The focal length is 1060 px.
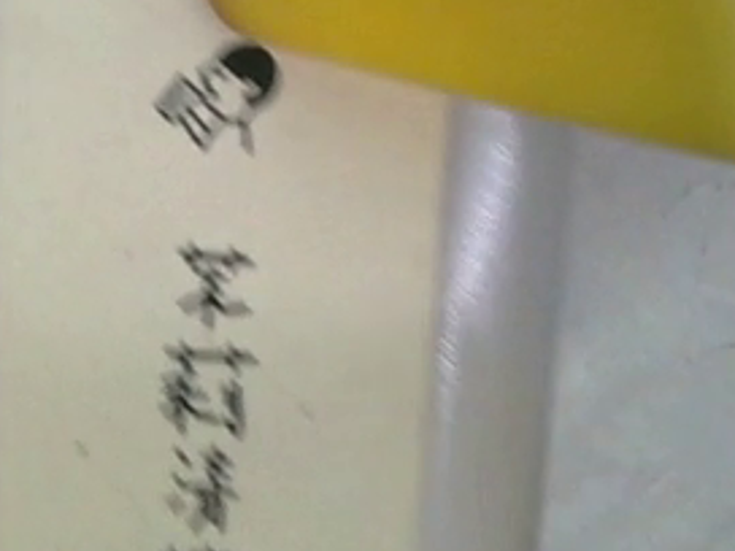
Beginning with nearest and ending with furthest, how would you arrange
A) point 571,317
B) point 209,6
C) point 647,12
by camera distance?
point 647,12
point 209,6
point 571,317

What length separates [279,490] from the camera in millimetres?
88

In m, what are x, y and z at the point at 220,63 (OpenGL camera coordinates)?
(-0.012, 0.017, -0.082)

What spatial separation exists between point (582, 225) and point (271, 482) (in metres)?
0.38

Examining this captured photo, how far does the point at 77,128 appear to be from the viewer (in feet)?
0.26

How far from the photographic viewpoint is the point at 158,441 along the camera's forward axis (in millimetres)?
86

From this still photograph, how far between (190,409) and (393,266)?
2.0 cm

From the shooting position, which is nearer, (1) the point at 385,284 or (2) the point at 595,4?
(2) the point at 595,4

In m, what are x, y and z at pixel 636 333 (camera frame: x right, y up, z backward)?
(0.108, -0.022, -0.455)

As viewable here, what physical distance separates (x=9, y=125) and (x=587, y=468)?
377 millimetres

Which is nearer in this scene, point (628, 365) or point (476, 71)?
point (476, 71)

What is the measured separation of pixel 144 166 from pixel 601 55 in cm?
3.7

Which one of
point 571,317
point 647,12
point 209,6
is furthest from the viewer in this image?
point 571,317

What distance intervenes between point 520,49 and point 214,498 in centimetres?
4.5

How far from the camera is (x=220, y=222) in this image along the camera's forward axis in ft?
0.27

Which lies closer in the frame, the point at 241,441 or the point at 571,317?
the point at 241,441

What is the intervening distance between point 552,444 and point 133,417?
356 millimetres

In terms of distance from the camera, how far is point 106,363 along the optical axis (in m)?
0.08

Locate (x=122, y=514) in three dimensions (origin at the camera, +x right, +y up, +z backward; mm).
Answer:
(-20, -19, -87)

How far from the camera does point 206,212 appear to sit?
0.08 metres

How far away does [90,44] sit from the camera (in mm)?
79

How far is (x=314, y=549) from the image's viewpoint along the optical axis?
8.9 centimetres

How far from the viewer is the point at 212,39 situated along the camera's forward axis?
0.267ft
